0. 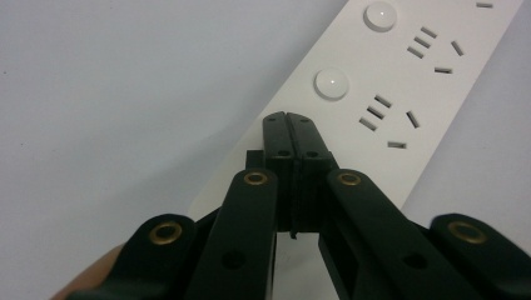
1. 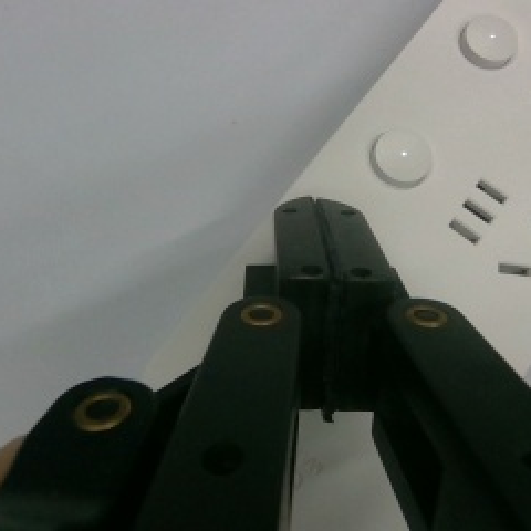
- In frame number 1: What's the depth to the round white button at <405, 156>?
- Estimated at 4.8 inches.
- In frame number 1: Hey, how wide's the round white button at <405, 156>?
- 0.6 inches
